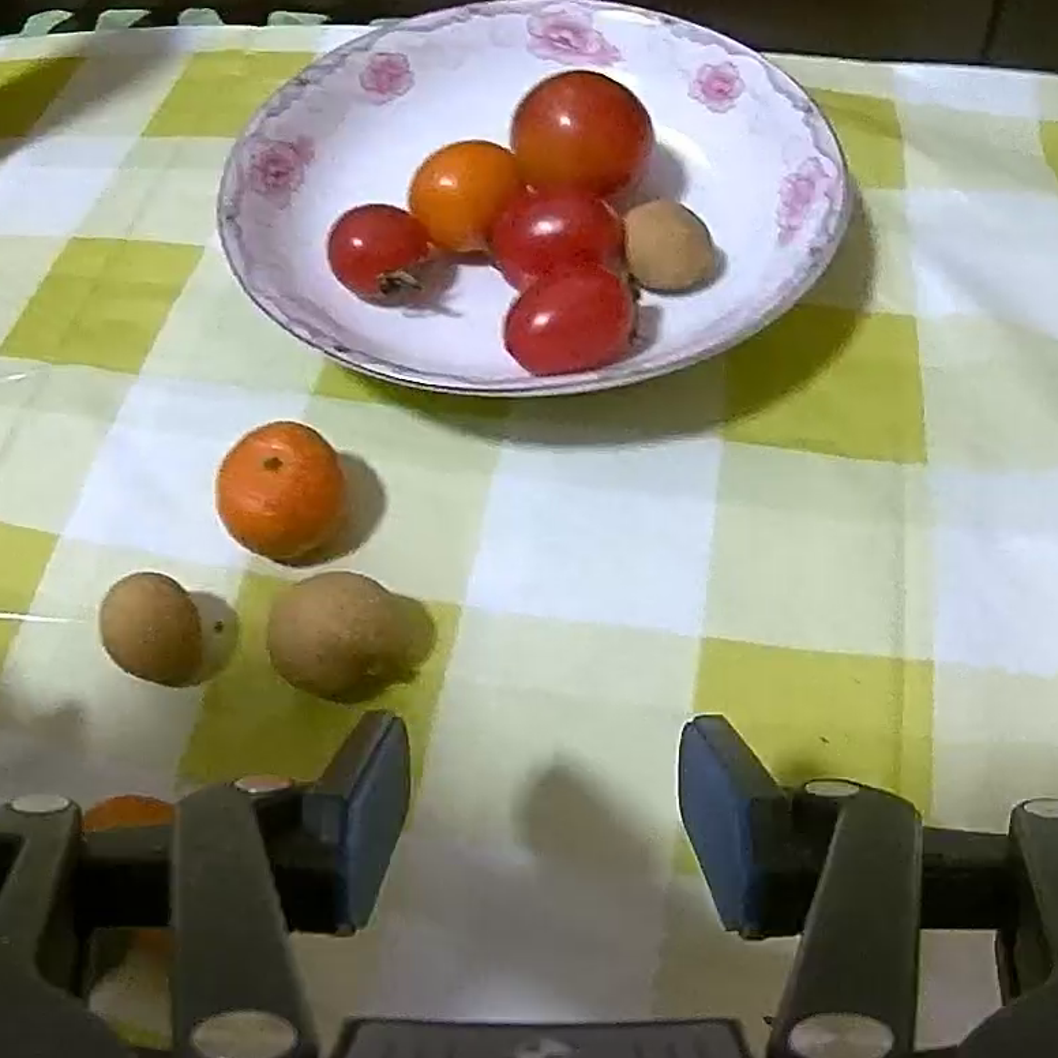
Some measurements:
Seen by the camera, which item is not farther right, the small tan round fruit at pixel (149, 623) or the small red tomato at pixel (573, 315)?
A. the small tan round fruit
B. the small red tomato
A
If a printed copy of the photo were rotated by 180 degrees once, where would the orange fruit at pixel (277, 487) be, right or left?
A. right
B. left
A
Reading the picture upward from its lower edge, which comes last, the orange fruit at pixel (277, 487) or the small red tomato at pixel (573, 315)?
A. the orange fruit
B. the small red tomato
B
